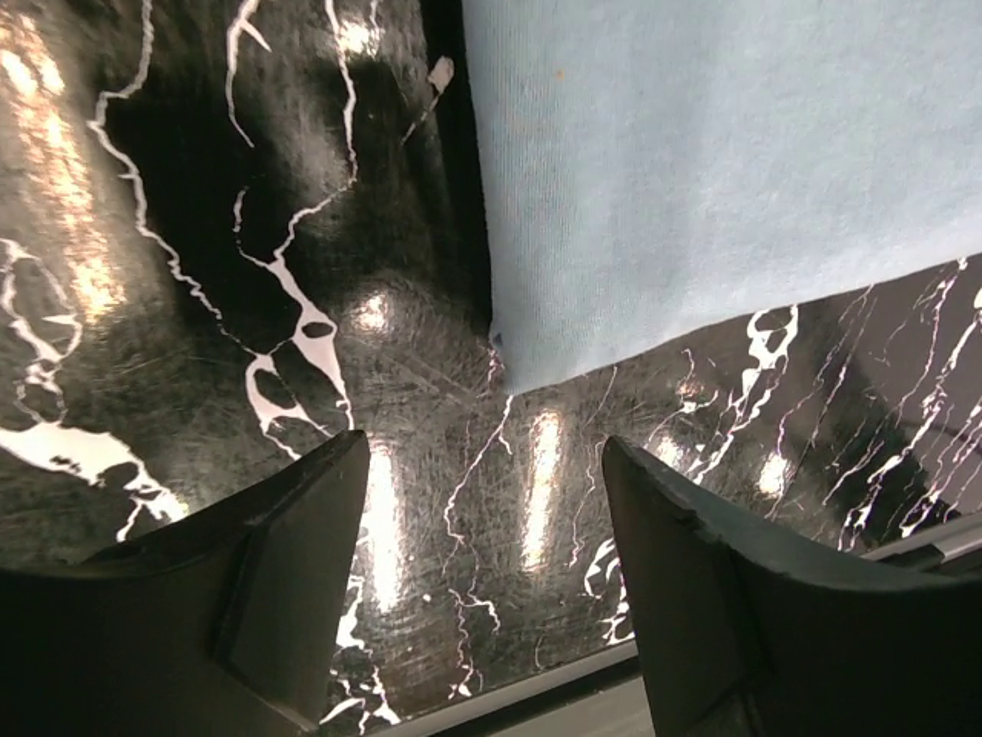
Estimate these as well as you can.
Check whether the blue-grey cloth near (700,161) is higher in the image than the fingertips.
yes
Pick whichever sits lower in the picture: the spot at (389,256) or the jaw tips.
the jaw tips
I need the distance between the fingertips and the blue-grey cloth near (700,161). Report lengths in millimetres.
85
